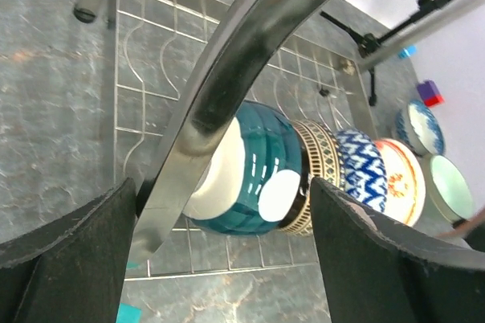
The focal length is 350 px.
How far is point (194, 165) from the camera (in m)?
0.129
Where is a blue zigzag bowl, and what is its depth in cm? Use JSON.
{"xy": [364, 162], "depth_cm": 31.9}
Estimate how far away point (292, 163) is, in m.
0.254
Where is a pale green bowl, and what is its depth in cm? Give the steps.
Pixel: (449, 194)
Opposite edges: (443, 156), (451, 222)
Apparent span = √((451 − 443)² + (222 − 156)²) = 66 px
Real span ≈ 11.4 cm
Depth = focal length × real span / apparent span = 350 × 11.4 / 66 = 60.5 cm
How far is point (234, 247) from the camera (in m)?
0.368
